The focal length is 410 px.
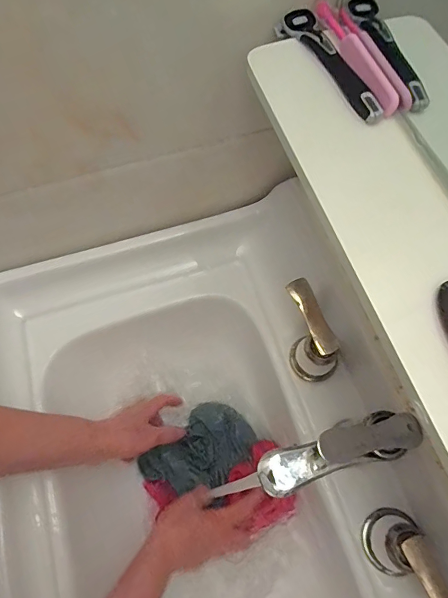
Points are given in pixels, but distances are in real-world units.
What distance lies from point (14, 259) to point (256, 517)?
0.462m

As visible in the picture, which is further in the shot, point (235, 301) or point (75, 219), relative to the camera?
point (235, 301)

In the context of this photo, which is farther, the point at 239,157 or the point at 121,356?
the point at 121,356

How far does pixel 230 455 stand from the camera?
582 mm

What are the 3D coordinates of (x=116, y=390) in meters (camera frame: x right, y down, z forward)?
(-0.159, 0.134, 0.610)

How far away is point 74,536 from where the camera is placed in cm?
58.6

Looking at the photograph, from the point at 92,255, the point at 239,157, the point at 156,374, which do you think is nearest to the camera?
the point at 239,157

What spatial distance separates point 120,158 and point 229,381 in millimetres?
354

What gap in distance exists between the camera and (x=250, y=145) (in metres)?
0.490

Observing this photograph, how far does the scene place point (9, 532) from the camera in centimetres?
46.0

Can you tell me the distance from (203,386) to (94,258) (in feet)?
0.818

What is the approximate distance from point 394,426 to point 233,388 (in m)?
0.309

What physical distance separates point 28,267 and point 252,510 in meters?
0.437

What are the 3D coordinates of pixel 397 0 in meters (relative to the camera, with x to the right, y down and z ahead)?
(0.167, -0.287, 0.375)

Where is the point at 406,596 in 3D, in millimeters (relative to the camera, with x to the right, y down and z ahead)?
(194, 316, 439)

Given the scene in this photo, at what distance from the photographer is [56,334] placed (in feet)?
1.869

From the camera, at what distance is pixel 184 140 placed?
1.483 ft

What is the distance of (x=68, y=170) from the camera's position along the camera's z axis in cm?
44.2

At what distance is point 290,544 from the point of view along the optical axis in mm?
548

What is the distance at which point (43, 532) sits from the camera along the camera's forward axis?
473 millimetres

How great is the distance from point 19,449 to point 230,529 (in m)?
0.280

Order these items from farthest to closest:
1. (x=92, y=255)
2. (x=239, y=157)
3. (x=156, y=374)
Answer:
1. (x=156, y=374)
2. (x=92, y=255)
3. (x=239, y=157)

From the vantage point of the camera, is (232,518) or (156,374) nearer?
(232,518)
